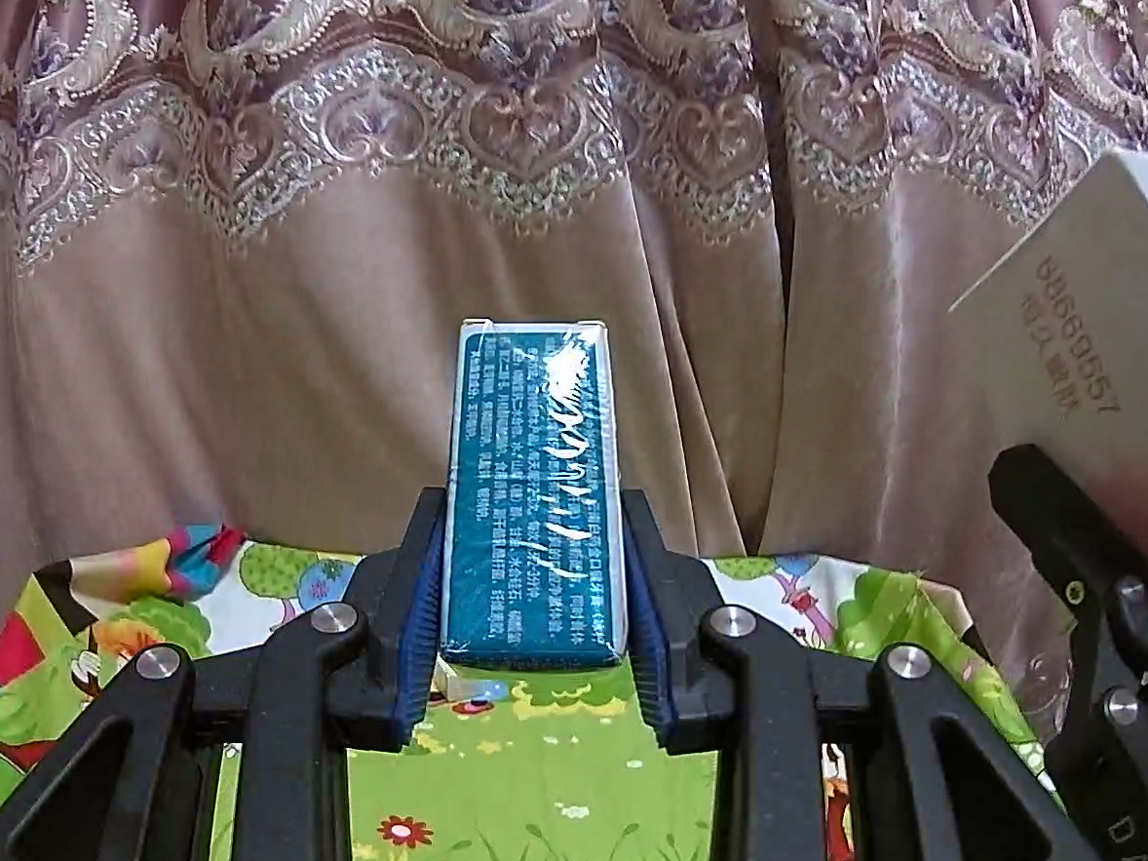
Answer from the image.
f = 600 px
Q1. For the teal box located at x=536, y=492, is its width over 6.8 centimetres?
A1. no

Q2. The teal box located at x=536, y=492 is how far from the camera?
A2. 10.3 centimetres

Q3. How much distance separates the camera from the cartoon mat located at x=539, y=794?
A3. 36.7 centimetres

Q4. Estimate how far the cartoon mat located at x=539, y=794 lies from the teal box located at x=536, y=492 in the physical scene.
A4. 41.1 centimetres

